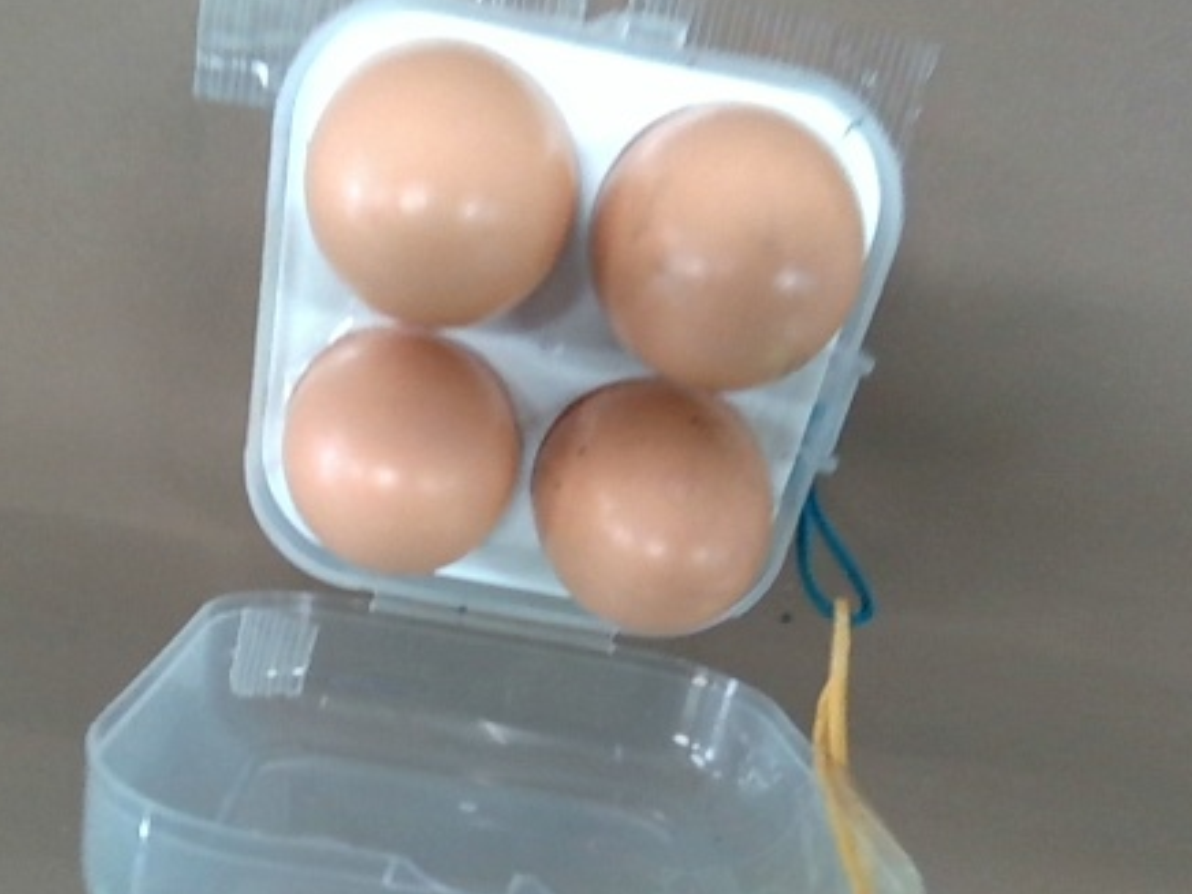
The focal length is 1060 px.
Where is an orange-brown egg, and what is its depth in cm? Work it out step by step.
Pixel: (438, 176)
Edge pixels: (343, 86), (540, 283)
Size in pixels = √((540 − 343)² + (283 − 86)²) = 279 px
True size ≈ 4.2 cm
Depth = focal length × true size / size in pixels = 1060 × 4.2 / 279 = 16.0 cm
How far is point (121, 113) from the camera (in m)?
0.20
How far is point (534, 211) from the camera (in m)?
0.16
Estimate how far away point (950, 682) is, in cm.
25.1
